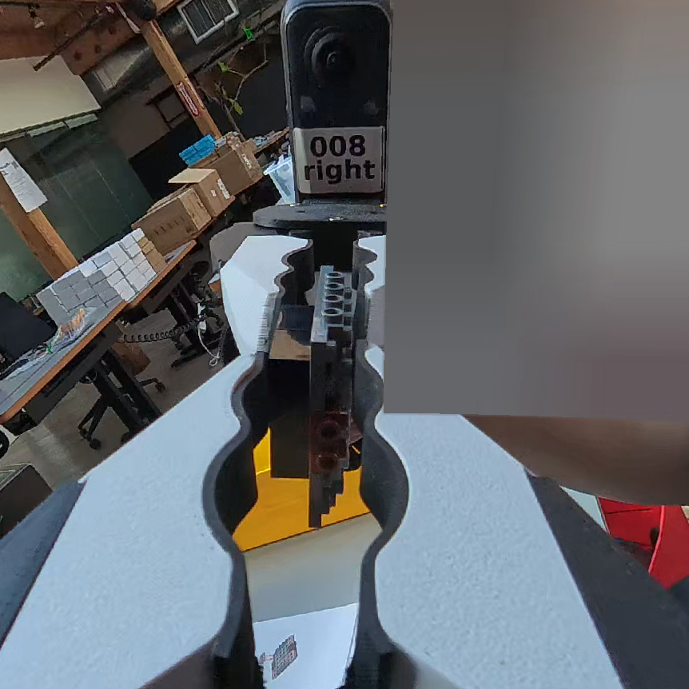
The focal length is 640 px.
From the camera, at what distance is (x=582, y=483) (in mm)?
400

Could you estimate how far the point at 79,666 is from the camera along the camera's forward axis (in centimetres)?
6.4

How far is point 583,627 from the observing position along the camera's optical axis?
7.1cm

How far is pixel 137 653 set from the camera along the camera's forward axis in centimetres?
6.6

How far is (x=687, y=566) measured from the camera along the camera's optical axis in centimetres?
119.8

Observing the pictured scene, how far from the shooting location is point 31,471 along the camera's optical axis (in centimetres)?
57.7

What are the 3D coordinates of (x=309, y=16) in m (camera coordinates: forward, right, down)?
(0.259, -0.015, -0.120)

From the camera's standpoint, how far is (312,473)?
0.489ft

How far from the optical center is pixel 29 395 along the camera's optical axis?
8.103 ft

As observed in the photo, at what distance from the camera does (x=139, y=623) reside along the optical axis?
0.227 ft
